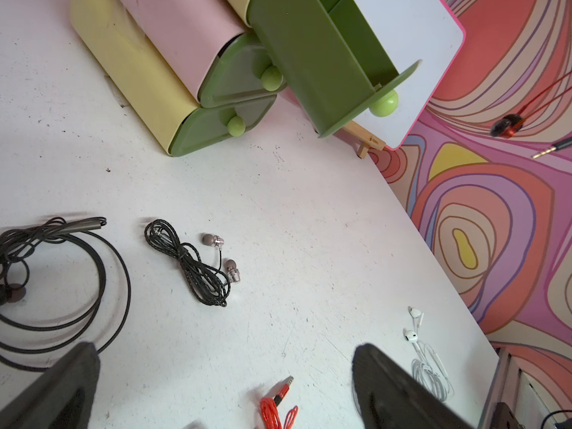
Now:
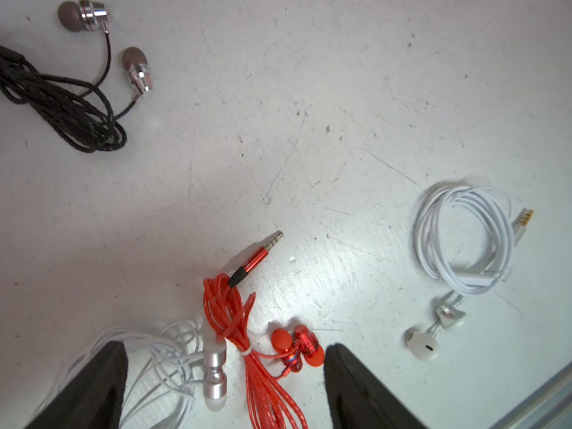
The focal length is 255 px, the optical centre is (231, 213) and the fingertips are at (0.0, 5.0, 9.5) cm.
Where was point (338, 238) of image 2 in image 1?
[318, 387]
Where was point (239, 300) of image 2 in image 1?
[277, 420]
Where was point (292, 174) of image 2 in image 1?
[294, 341]
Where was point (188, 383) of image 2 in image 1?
out of view
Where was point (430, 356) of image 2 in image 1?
out of view
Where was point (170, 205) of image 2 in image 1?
[237, 346]
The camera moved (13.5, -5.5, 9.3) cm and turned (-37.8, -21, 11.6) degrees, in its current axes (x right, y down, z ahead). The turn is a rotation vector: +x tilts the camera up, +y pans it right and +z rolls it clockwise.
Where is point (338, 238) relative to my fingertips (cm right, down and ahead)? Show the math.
In image 1: (318, 387)
Lens distortion: small
Corrected for the turn = (318, 387) rotated by (37.8, 21, -11.6) degrees = (435, 180)
Disparity in x = 435 - 338 = 97 px
Pixels from centre = 435 - 231 = 204 px
Depth = (focal length · move right - pixels from centre · move ahead) / disparity = (255 · 13.5 - 204 · 9.3) / 97 = (3442.5 - 1897.2) / 97 = 1545.3 / 97 = 15.9 cm
Right of the camera ≈ 6.6 cm
Down from the camera ≈ 1.4 cm
From the fingertips = (right, down, depth) - fingertips = (6.6, 1.4, 15.9) - (0.0, 5.0, 9.5) = (6.6, -3.6, 6.4) cm
Between the fingers? no
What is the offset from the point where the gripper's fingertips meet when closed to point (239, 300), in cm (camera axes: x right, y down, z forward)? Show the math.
In image 1: (277, 420)
Lens distortion: small
Corrected for the turn = (277, 420) rotated by (37.8, 21, -11.6) degrees = (385, 210)
Disparity in x = 385 - 239 = 146 px
Pixels from centre = 385 - 231 = 154 px
Depth = (focal length · move right - pixels from centre · move ahead) / disparity = (255 · 13.5 - 154 · 9.3) / 146 = (3442.5 - 1432.2) / 146 = 2010.3 / 146 = 13.8 cm
Right of the camera ≈ 0.4 cm
Down from the camera ≈ 4.4 cm
From the fingertips = (right, down, depth) - fingertips = (0.4, 4.4, 13.8) - (0.0, 5.0, 9.5) = (0.4, -0.6, 4.3) cm
Between the fingers? no
